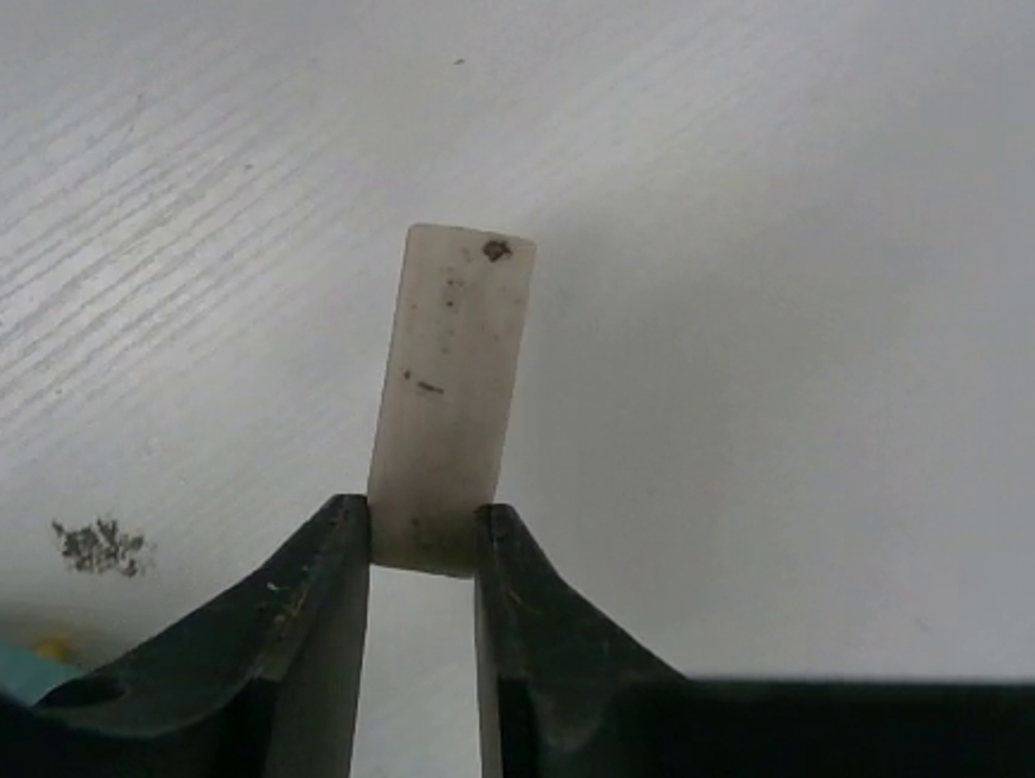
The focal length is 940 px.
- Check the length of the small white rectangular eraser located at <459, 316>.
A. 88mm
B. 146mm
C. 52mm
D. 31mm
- C
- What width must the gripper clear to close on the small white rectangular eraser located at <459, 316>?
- 19mm
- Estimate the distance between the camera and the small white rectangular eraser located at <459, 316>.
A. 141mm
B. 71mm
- A
